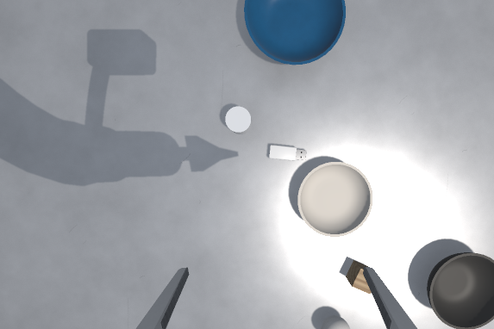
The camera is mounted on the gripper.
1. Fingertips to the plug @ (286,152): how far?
18.4 centimetres
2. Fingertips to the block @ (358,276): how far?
20.4 centimetres
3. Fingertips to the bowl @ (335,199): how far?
19.3 centimetres
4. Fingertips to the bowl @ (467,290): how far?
32.5 centimetres
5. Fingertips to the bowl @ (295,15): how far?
28.0 centimetres
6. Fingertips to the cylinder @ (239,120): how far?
18.8 centimetres
